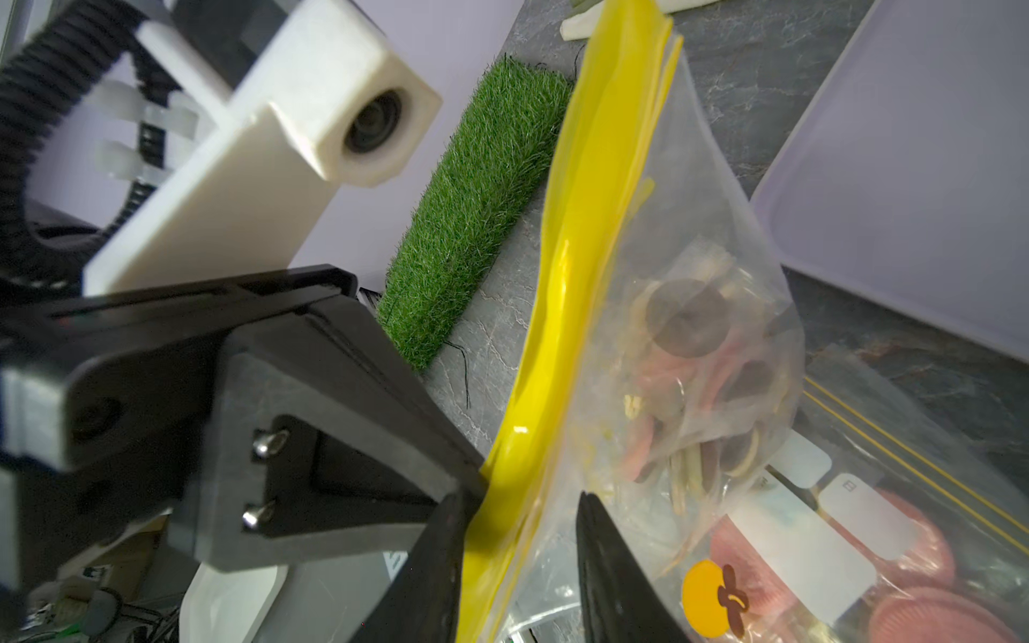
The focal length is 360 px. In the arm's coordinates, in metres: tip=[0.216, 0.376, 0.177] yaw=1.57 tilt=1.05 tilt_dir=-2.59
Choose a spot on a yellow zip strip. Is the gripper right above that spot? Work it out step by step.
Yellow zip strip: at (812, 382)
Spot straight below the gripper: (518, 517)
Error right in the picture ≈ 0.059 m
Error up in the picture ≈ 0.050 m
Picture right, in the arm's axes = (cos(yaw), sin(yaw)) = (cos(1.57), sin(1.57)) = (0.001, 1.000)
Picture up, in the arm's axes = (-sin(yaw), cos(yaw)) = (-1.000, 0.001)
Move = error right × picture right + error up × picture up = 0.059 × (0.001, 1.000) + 0.050 × (-1.000, 0.001) = (-0.050, 0.059) m
Target = tip + move = (0.216, 0.376) + (-0.050, 0.059) = (0.166, 0.435) m
Length of the move = √((-0.050)² + 0.059²) = 0.077 m
Lined up (within 0.02 m)? 0.077 ≥ 0.02, so no
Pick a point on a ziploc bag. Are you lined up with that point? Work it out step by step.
Ziploc bag: at (873, 543)
Spot straight below the gripper: (518, 517)
Error right in the picture ≈ 0.066 m
Error up in the picture ≈ -0.014 m
Picture right, in the arm's axes = (cos(yaw), sin(yaw)) = (cos(1.57), sin(1.57)) = (0.001, 1.000)
Picture up, in the arm's axes = (-sin(yaw), cos(yaw)) = (-1.000, 0.001)
Move = error right × picture right + error up × picture up = 0.066 × (0.001, 1.000) + (-0.014) × (-1.000, 0.001) = (0.014, 0.066) m
Target = tip + move = (0.216, 0.376) + (0.014, 0.066) = (0.230, 0.442) m
Length of the move = √(0.014² + 0.066²) = 0.067 m
Lined up (within 0.02 m)? 0.067 ≥ 0.02, so no
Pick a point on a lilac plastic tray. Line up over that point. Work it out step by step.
Lilac plastic tray: at (891, 204)
Spot straight below the gripper: (518, 517)
Error right in the picture ≈ 0.109 m
Error up in the picture ≈ 0.128 m
Picture right, in the arm's axes = (cos(yaw), sin(yaw)) = (cos(1.57), sin(1.57)) = (0.001, 1.000)
Picture up, in the arm's axes = (-sin(yaw), cos(yaw)) = (-1.000, 0.001)
Move = error right × picture right + error up × picture up = 0.109 × (0.001, 1.000) + 0.128 × (-1.000, 0.001) = (-0.128, 0.109) m
Target = tip + move = (0.216, 0.376) + (-0.128, 0.109) = (0.088, 0.485) m
Length of the move = √((-0.128)² + 0.109²) = 0.168 m
Lined up before moving (within 0.02 m)? 0.168 ≥ 0.02, so no
